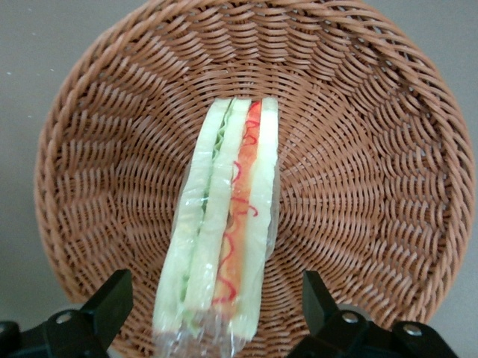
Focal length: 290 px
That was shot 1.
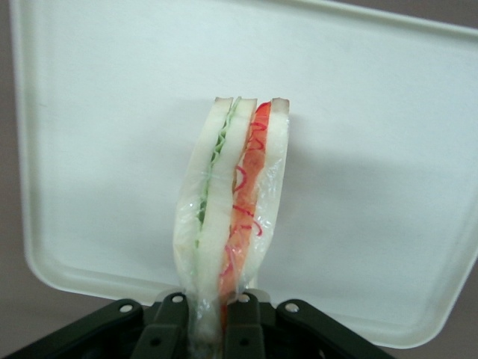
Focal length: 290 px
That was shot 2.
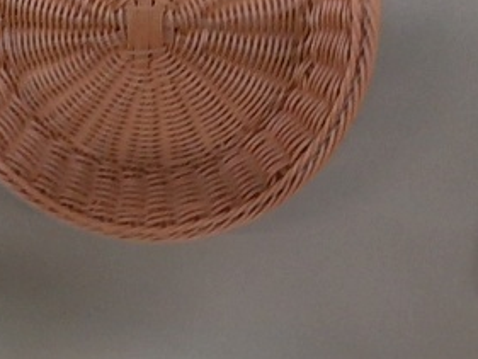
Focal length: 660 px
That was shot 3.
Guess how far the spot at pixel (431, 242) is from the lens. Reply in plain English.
The camera is 54.3 cm from the spot at pixel (431, 242).
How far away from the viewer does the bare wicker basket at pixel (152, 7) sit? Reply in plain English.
About 45.5 cm.
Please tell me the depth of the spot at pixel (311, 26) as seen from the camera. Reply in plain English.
That's 45.5 cm.
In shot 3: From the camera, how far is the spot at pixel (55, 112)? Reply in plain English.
Looks like 48.3 cm.
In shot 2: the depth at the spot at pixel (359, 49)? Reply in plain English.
Around 20.5 cm.
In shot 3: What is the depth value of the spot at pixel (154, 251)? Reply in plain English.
It's about 54.5 cm away.
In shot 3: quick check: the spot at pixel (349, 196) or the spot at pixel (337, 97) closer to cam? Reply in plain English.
The spot at pixel (337, 97) is nearer the lens.
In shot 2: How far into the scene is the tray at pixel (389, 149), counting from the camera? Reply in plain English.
About 22.5 cm from the camera.
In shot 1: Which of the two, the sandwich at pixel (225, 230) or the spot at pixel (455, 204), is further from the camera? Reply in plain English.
The spot at pixel (455, 204) is further away.
